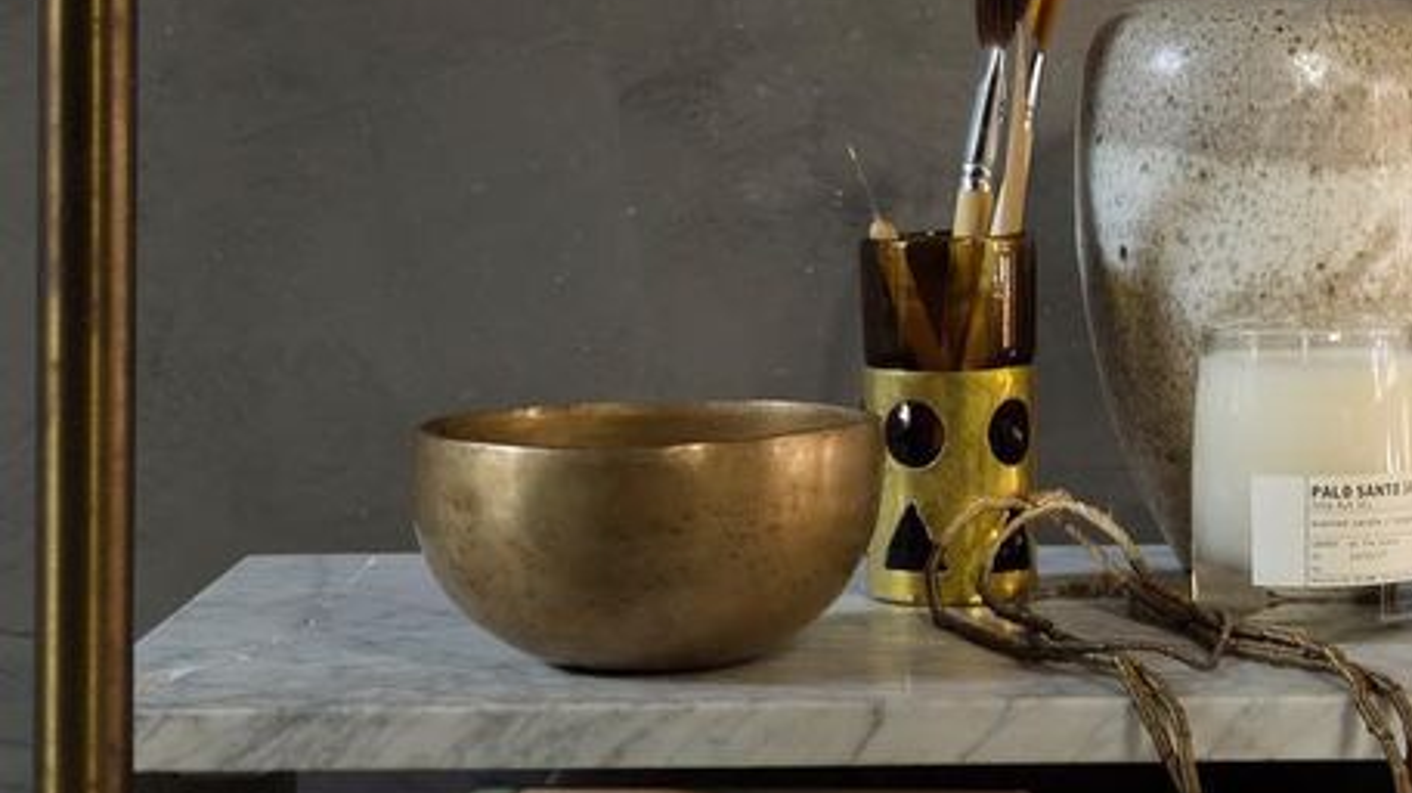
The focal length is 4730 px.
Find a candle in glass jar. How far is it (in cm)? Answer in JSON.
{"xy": [1314, 469], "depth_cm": 156.6}
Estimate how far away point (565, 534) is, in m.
1.507
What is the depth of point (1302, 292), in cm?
164.1
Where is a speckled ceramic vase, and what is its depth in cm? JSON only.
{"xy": [1264, 196], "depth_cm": 164.5}
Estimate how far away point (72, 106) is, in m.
1.396
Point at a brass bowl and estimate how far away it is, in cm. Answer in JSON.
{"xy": [648, 521], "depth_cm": 150.7}
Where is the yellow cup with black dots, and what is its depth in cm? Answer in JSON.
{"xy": [949, 404], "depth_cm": 163.8}
